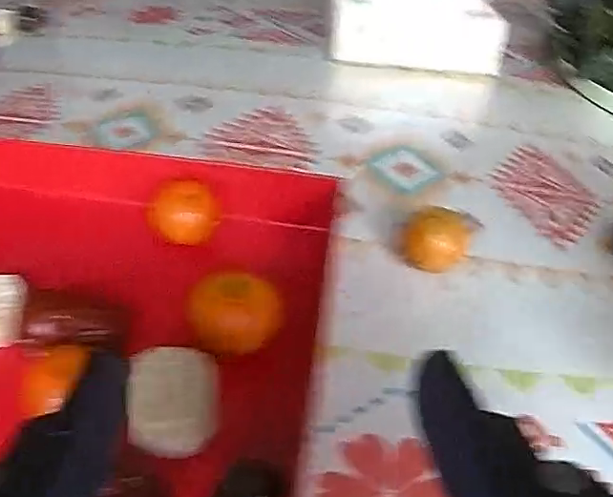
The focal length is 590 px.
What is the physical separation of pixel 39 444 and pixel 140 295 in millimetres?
187

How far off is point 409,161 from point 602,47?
24.0cm

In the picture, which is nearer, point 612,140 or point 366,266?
point 366,266

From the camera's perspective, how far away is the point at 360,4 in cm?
42.1

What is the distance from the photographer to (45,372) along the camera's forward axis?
19.7cm

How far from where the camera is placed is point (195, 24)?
50.5cm

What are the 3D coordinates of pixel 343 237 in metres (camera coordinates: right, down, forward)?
(0.019, -0.006, 0.307)

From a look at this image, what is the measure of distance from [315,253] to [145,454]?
132mm

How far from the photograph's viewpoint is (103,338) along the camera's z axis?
22.4cm

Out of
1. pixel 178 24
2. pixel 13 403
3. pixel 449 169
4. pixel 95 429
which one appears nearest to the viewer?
pixel 95 429

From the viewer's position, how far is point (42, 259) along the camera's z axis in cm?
27.4

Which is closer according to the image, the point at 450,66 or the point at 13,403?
the point at 13,403

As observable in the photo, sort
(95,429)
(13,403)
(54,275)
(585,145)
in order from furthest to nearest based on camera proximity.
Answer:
(585,145), (54,275), (13,403), (95,429)

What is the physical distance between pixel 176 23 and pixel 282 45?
109 mm

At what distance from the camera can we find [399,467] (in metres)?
0.213

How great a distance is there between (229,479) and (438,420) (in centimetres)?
10.4

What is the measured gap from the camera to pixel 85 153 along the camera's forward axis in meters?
0.290

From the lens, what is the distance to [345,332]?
26.1cm

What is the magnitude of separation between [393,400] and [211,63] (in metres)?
0.317

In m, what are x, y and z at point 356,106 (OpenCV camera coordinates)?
(0.036, -0.101, 0.408)

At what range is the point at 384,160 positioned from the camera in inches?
14.23

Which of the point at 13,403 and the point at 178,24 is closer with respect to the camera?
the point at 13,403

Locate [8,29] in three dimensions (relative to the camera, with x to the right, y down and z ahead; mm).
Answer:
(-285, -208, 482)
